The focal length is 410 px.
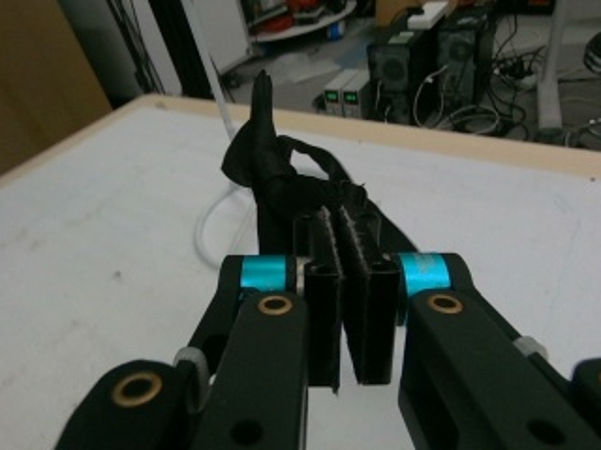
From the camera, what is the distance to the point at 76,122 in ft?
6.36

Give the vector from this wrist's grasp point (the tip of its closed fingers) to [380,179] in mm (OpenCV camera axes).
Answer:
(65, -47, 252)

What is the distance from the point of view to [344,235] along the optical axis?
10.1cm

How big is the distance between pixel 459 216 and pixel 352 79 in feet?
5.33

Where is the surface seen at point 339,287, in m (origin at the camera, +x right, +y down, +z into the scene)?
(0.007, 0.012, 0.080)

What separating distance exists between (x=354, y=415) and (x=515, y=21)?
2.60 m

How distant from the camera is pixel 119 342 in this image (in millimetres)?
280

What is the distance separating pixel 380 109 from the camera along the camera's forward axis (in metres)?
1.67

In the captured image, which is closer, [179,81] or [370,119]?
[179,81]

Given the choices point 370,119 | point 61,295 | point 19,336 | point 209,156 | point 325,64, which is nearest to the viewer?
point 19,336

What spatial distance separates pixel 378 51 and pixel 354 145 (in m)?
1.24

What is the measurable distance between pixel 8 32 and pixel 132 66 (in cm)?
64.6

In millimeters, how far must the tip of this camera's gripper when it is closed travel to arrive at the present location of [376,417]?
139

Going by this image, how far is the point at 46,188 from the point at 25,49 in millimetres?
1628

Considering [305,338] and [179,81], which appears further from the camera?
[179,81]

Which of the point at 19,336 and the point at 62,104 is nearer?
the point at 19,336

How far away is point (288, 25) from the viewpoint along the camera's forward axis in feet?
9.45

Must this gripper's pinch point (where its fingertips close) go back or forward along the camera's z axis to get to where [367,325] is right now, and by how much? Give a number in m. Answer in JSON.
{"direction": "back", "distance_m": 0.029}

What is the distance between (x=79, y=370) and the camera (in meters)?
0.27

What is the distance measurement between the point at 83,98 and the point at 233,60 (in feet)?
3.45

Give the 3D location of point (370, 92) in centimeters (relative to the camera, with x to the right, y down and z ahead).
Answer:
(28.2, -53.1, 164.0)

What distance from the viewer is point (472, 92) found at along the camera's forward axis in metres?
1.64

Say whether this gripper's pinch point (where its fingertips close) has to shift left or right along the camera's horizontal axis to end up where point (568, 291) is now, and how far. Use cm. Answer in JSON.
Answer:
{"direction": "right", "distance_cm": 15.3}

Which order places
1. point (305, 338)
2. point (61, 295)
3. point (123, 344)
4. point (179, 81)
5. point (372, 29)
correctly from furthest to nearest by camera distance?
1. point (372, 29)
2. point (179, 81)
3. point (61, 295)
4. point (123, 344)
5. point (305, 338)

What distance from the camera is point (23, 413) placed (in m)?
0.25

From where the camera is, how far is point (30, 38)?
5.544 feet

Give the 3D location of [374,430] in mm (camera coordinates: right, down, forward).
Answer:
(37, 103, 205)
